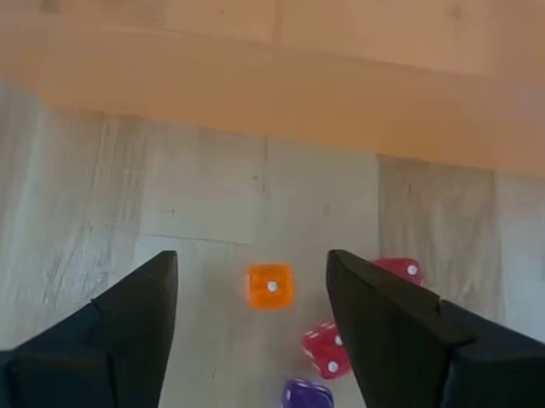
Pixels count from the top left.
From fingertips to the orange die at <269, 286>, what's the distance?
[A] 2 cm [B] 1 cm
[A] 2 cm
